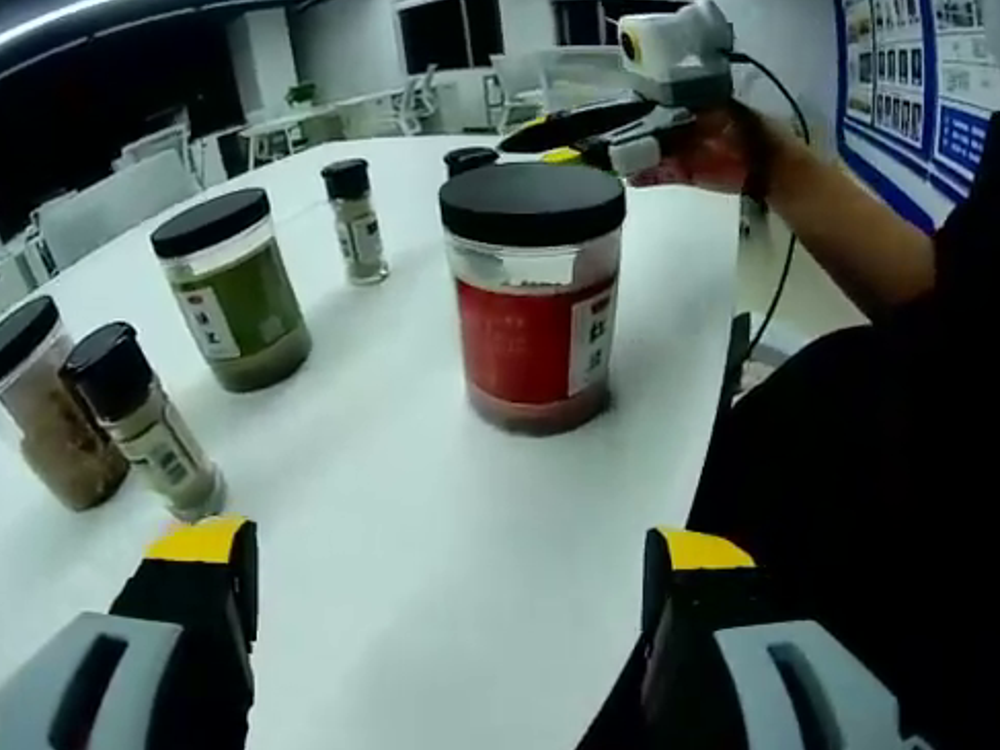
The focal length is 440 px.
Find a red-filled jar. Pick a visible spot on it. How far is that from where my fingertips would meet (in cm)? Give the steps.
Where the fingertips would meet: at (430, 503), depth ≈ 12.4 cm
Red-filled jar: at (530, 225), depth ≈ 15.5 cm
Ahead = object depth − fingertip depth = 15.5 − 12.4 = 3.1 cm
Right of the fingertips ≈ 3.6 cm
Down from the fingertips ≈ -9.2 cm
Total distance = √(ahead² + right² + down²) = √(3.1² + 3.6² + (-9.2)²) = 10.4 cm
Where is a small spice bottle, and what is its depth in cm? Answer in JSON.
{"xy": [348, 177], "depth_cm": 32.6}
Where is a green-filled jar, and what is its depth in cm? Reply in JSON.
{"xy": [220, 251], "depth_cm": 22.8}
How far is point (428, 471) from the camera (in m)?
0.21
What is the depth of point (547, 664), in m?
0.12
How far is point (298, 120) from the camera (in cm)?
349.1
